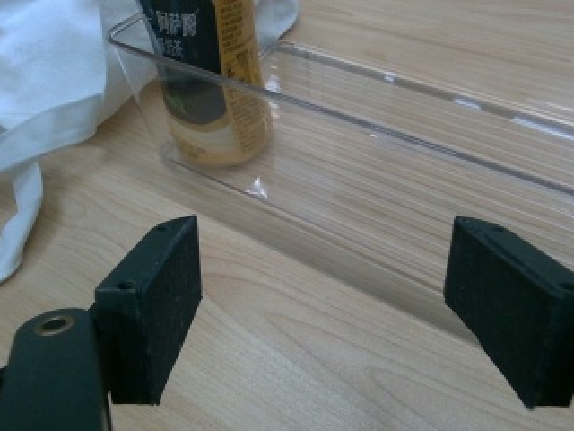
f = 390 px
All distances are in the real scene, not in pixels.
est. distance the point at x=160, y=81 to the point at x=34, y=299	12.2 cm
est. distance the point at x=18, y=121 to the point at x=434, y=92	29.0 cm
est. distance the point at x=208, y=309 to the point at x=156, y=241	10.1 cm
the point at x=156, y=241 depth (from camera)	8.5 cm
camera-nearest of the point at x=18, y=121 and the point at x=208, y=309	the point at x=208, y=309
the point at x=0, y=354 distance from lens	17.0 cm
